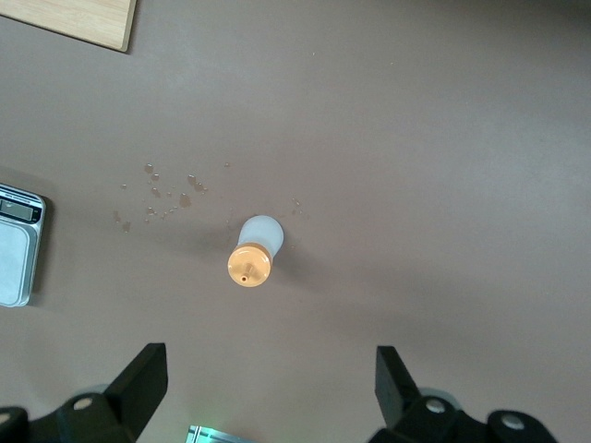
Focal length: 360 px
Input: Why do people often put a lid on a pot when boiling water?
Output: A lid traps heat, so the water boils faster.
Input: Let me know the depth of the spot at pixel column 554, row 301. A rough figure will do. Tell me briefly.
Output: About 602 millimeters from the camera.
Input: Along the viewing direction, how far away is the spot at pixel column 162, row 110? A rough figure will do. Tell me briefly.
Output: About 565 millimeters.
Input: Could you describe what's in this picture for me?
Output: A pale bottle with an orange cap stands on a plain grey-beige surface, with some drops of liquid nearby. Part of a wooden board is at the top left, and a device with a small display is at the left edge. Two black gripper fingers reach in from the bottom, with a bit of something teal between them.
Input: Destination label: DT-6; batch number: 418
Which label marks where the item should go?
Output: DT-6
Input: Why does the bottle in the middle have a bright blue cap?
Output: It doesn't; the cap is orange.
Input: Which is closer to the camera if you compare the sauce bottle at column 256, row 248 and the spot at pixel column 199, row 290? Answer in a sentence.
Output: The sauce bottle at column 256, row 248 is in front.
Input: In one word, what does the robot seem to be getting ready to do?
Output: Grasping
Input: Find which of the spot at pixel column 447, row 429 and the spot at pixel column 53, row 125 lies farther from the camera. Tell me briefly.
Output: Probably the spot at pixel column 53, row 125.
